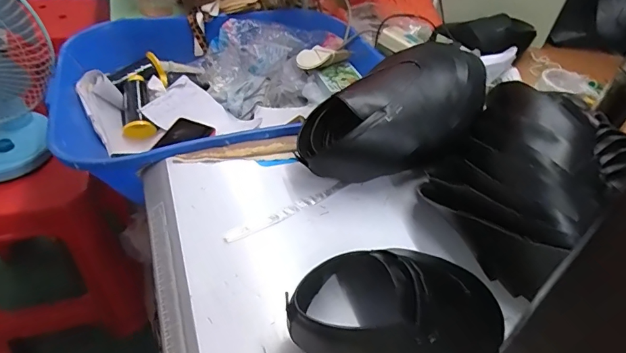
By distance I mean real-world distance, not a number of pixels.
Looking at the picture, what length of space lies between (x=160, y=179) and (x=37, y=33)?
411mm

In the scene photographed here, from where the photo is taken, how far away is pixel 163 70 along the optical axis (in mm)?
988

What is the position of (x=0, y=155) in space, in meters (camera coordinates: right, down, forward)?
(-0.653, -0.045, 0.909)

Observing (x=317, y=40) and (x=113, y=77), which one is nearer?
(x=113, y=77)

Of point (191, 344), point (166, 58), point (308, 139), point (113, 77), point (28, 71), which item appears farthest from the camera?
point (166, 58)

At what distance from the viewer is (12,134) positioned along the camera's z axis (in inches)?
37.82

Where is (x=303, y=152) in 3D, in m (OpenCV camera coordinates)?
(-0.013, -0.033, 0.594)

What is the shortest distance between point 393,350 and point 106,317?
38.60 inches

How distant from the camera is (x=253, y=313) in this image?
47.1 cm

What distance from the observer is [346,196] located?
2.017 feet

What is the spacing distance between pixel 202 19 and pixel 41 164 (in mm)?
482

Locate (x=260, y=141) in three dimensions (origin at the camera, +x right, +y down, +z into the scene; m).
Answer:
(-0.083, -0.055, 0.679)

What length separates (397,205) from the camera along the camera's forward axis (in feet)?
2.032

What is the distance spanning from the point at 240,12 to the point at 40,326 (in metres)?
0.933

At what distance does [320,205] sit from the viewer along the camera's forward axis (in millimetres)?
596

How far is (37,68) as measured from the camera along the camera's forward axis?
82.9 cm

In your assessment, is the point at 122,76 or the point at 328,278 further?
the point at 122,76

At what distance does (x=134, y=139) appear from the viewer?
88.0cm

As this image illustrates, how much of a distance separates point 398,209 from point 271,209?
0.179 metres

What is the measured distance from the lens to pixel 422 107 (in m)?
0.600

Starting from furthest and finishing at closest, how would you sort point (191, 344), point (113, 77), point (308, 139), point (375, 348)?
1. point (113, 77)
2. point (308, 139)
3. point (191, 344)
4. point (375, 348)

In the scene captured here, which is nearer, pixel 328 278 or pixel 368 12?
pixel 328 278

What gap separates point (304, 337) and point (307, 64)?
0.678m
